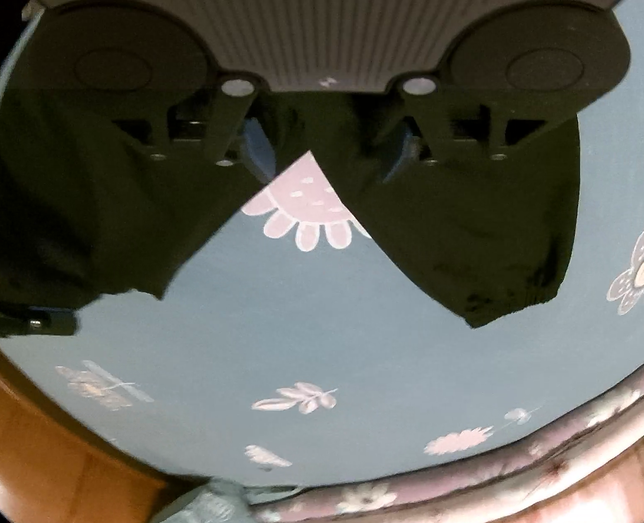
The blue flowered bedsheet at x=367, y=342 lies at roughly 32.1 cm from the camera.
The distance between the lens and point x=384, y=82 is 6.2 cm.
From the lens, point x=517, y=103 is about 5.9 cm away.
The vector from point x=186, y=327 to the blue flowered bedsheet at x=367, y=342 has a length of 19.7 cm.
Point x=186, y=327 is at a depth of 31.1 cm.
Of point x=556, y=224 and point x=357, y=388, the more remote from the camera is point x=357, y=388.
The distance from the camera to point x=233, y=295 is 28.2 cm.
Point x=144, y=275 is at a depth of 23.5 cm.
